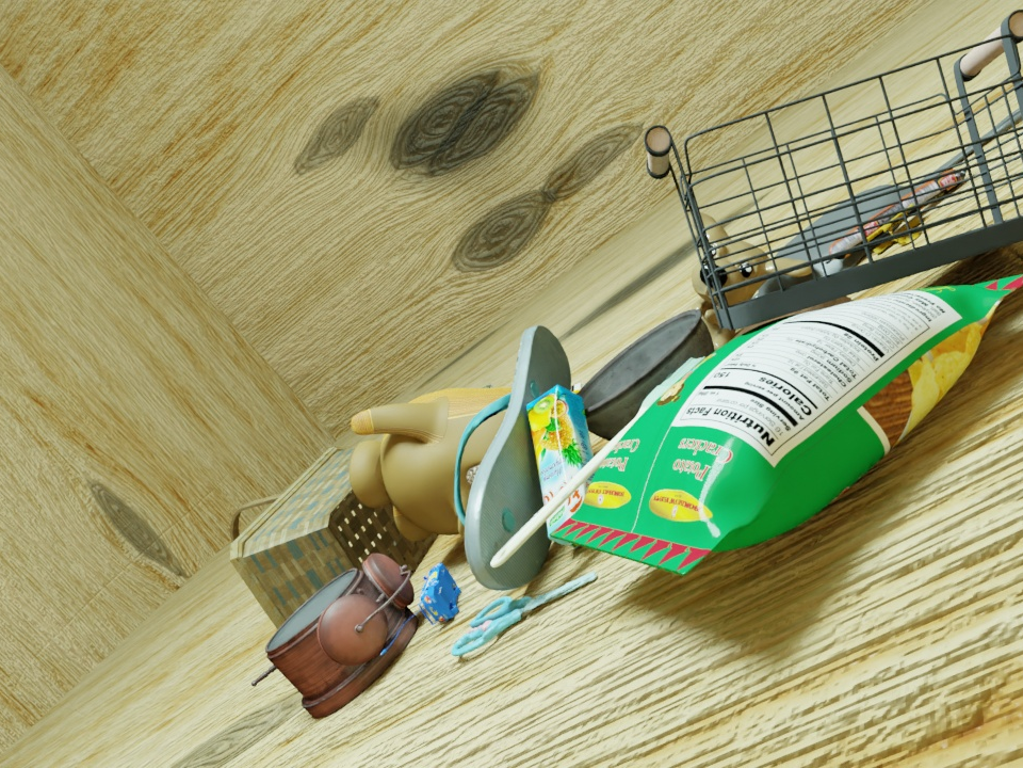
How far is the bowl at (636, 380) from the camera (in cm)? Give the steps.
Opposite edges: (585, 418), (703, 320)
Real size across the view ≈ 13.3 cm
Size in pixels = √((703 - 585)² + (418 - 320)²) = 153 px
Focal length ≈ 980 px
Depth = focal length · real size / size in pixels = 980 · 13.3 / 153 = 85.2 cm
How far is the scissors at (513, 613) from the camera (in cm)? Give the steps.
Opposite edges: (452, 655), (590, 572)
Real size across the view ≈ 11.6 cm
Size in pixels = √((590 - 452)² + (655 - 572)²) = 161 px
Depth = focal length · real size / size in pixels = 980 · 11.6 / 161 = 70.6 cm
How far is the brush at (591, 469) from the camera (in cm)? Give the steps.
Opposite edges: (695, 358), (494, 567)
Real size across the view ≈ 21.2 cm
Size in pixels = √((695 - 494)² + (567 - 358)²) = 290 px
Depth = focal length · real size / size in pixels = 980 · 21.2 / 290 = 71.6 cm
